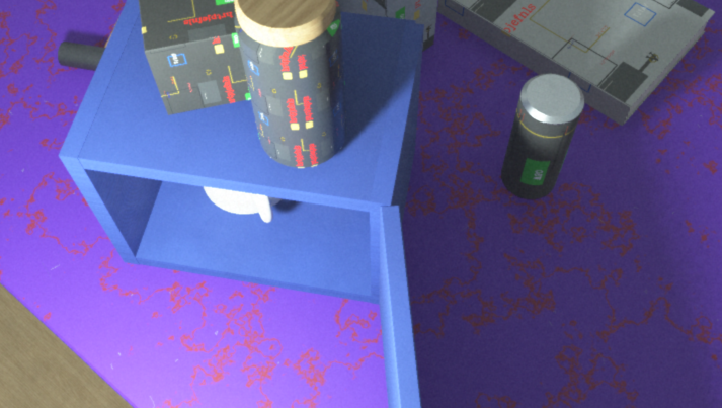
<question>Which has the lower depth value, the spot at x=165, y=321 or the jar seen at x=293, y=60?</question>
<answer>jar seen at x=293, y=60</answer>
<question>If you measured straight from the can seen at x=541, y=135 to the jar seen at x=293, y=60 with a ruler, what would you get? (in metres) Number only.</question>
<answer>0.285</answer>
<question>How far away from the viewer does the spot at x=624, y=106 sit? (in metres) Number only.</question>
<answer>0.806</answer>
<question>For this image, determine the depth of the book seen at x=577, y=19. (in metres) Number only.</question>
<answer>0.858</answer>
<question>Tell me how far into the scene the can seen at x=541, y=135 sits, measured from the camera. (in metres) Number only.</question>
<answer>0.690</answer>
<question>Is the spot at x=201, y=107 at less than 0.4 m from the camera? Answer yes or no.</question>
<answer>No.</answer>
